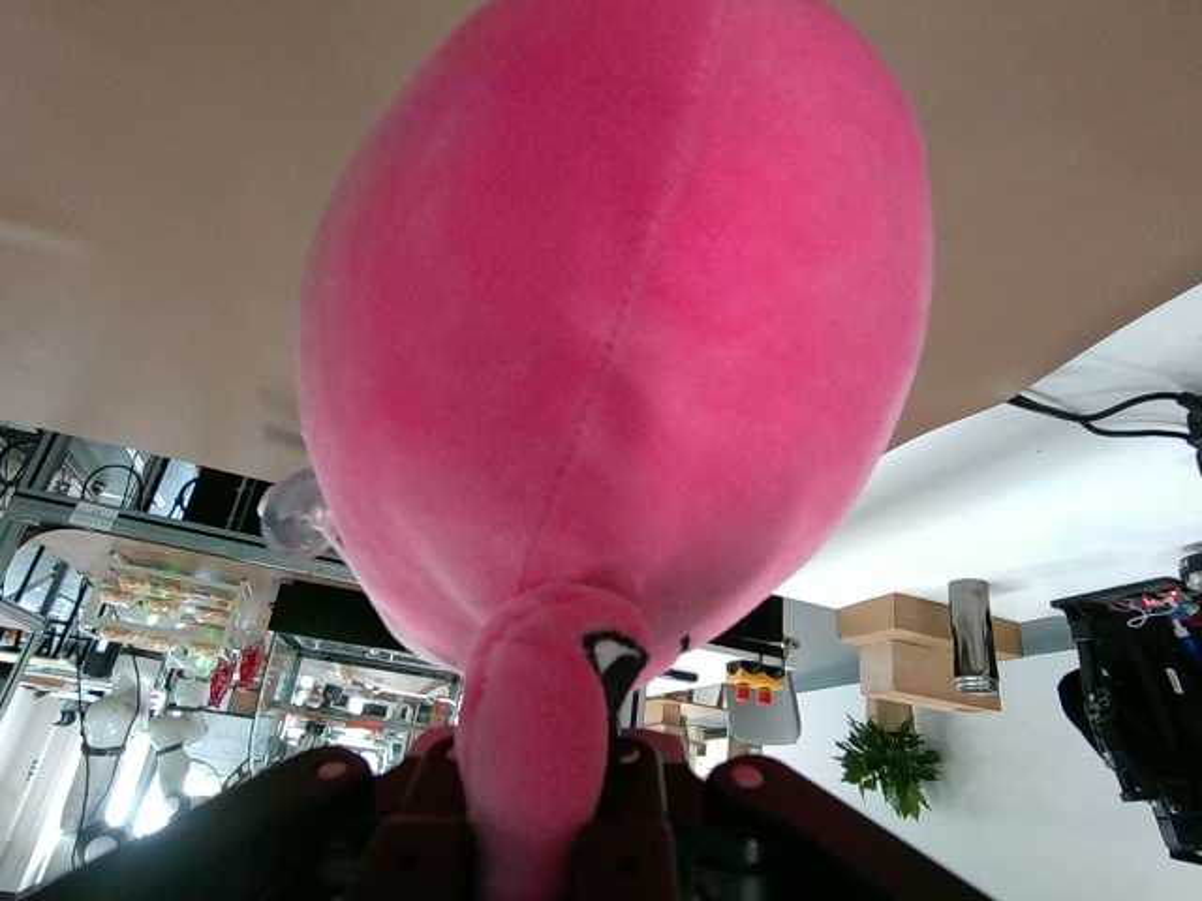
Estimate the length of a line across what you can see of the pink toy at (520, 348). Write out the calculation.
True size ≈ 12.2 cm
Edge pixels: (330, 205), (803, 561)
Size in pixels = √((803 - 330)² + (561 - 205)²) = 592 px
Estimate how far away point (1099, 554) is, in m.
0.98
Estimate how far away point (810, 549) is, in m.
0.15
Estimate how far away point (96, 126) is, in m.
0.48
